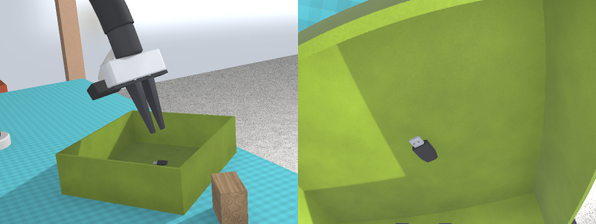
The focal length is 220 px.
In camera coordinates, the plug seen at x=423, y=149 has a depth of 0.150 m.
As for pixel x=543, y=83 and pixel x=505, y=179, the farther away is pixel x=505, y=179.
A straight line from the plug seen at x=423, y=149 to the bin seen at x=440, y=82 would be 0.049 m long.
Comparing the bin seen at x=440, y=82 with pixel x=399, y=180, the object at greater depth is pixel x=399, y=180.
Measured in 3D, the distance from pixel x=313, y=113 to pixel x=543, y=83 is 0.154 m.
